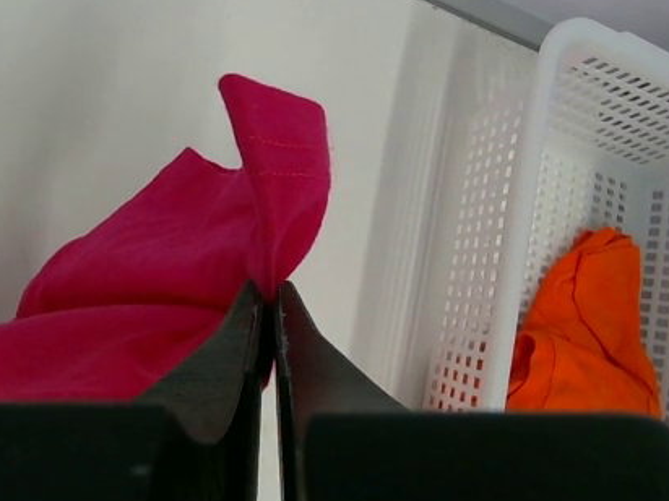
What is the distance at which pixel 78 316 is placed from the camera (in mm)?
217

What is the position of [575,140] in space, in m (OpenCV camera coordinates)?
(0.185, -0.085, 0.501)

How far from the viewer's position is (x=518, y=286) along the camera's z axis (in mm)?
348

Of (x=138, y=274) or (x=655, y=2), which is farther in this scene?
(x=655, y=2)

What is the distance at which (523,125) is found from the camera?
36.2 centimetres

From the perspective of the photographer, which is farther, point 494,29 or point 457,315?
point 494,29

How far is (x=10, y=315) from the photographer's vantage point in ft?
1.059

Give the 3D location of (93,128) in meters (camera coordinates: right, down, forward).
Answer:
(-0.134, -0.068, 0.341)

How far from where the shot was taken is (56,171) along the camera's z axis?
332mm

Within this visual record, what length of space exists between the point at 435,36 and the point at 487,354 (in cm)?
22.9

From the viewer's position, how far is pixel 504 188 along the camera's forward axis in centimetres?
38.4

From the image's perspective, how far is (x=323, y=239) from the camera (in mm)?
412

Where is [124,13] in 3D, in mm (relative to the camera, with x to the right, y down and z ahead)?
(-120, -136, 348)

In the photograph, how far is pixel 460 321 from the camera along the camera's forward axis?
0.412 m

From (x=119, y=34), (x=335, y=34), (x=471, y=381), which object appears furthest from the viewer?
(x=335, y=34)

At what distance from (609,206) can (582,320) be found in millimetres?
101

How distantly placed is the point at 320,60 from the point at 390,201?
10.5 cm

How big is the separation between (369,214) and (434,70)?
0.117m

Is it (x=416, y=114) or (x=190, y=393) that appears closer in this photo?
(x=190, y=393)

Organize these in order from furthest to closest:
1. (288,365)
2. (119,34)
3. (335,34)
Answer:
(335,34)
(119,34)
(288,365)

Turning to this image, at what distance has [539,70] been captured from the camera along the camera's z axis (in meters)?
0.359

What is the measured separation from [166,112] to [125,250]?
156 millimetres

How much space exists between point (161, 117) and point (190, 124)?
1.8 centimetres
